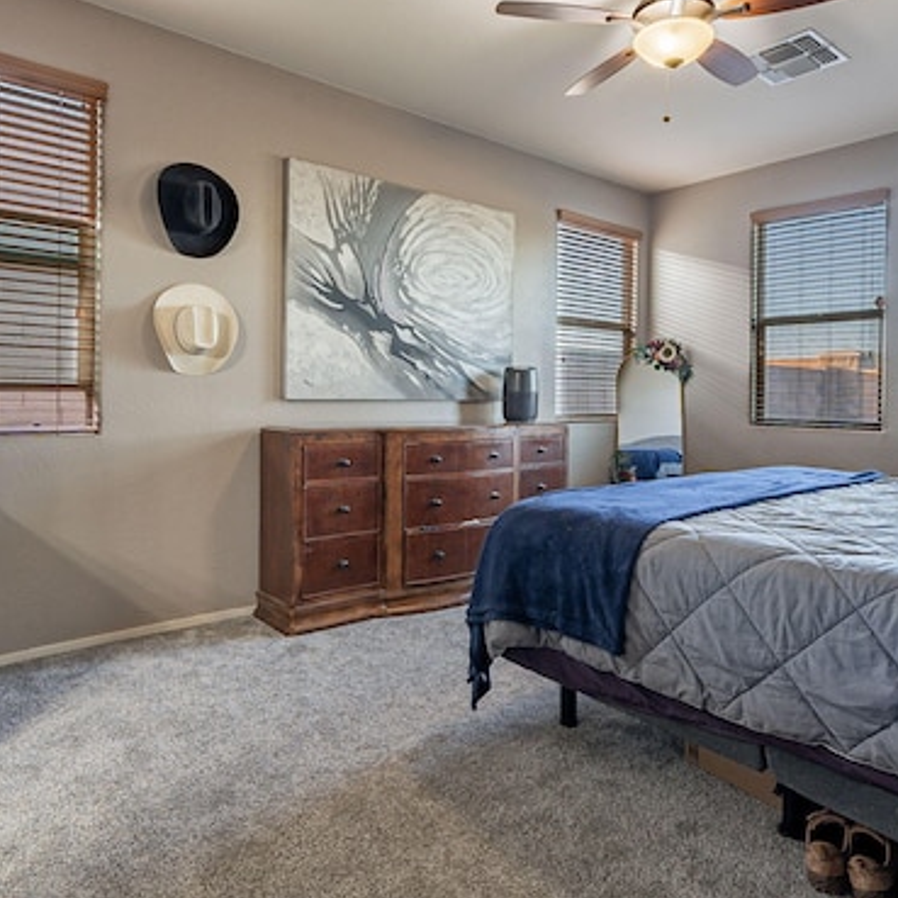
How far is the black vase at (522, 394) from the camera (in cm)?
437.9
